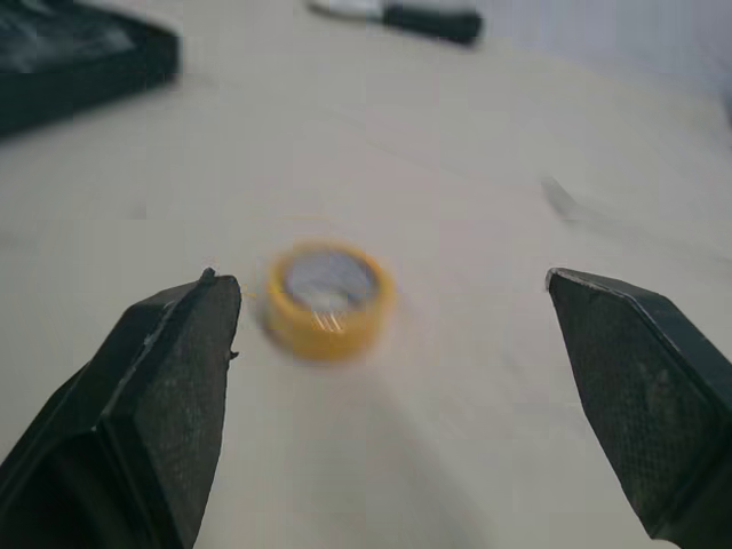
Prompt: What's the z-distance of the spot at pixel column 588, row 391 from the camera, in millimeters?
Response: 83 millimeters.

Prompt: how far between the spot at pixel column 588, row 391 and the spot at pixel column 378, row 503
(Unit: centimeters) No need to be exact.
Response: 7 centimeters.

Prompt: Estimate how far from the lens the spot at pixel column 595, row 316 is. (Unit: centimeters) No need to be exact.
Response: 8 centimeters.

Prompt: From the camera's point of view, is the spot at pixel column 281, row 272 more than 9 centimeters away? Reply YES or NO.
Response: YES.

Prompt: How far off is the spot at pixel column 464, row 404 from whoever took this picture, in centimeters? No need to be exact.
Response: 15 centimeters.

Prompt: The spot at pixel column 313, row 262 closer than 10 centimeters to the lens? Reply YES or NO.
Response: NO.

